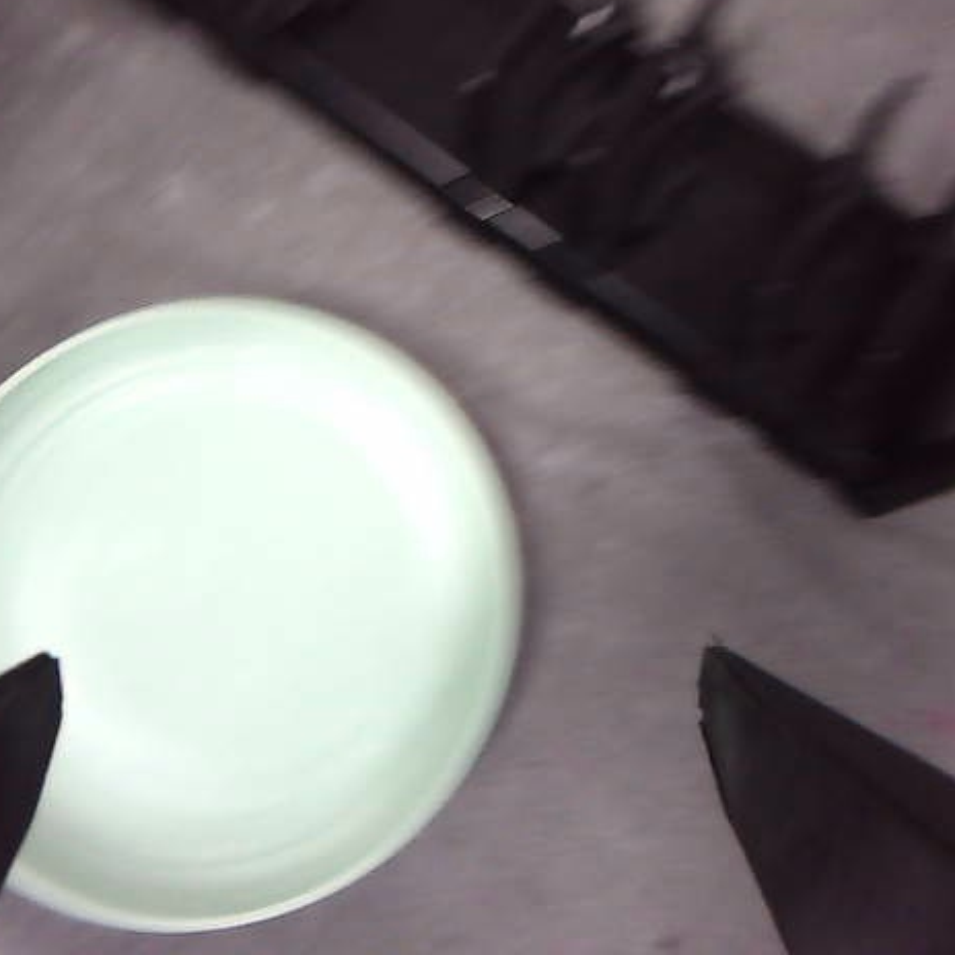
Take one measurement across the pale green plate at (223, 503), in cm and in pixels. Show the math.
True span ≈ 20.4 cm
Edge pixels: (30, 365), (388, 856)
Span in the image = √((388 − 30)² + (856 − 365)²) = 608 px
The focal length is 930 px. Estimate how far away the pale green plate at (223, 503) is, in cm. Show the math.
Distance from the camera = focal length × true span ÷ span in the image = 930 × 20.4 ÷ 608 = 31.2 cm
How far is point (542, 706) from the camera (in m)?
0.345
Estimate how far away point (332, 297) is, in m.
0.379
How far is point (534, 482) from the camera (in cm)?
36.6
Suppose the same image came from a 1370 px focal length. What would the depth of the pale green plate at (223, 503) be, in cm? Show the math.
Distance from the camera = focal length × true span ÷ span in the image = 1370 × 20.4 ÷ 608 = 46.0 cm
